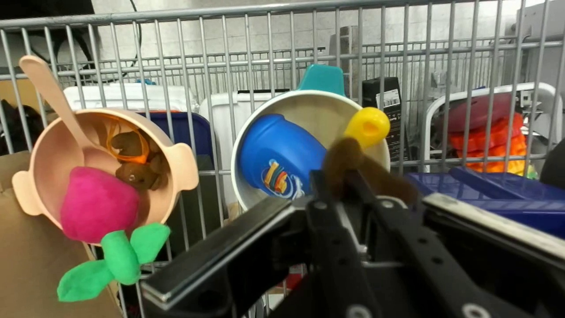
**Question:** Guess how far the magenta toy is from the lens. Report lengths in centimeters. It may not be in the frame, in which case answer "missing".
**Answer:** 26

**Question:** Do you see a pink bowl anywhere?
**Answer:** Yes.

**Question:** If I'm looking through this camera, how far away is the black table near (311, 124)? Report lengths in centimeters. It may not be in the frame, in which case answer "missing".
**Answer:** missing

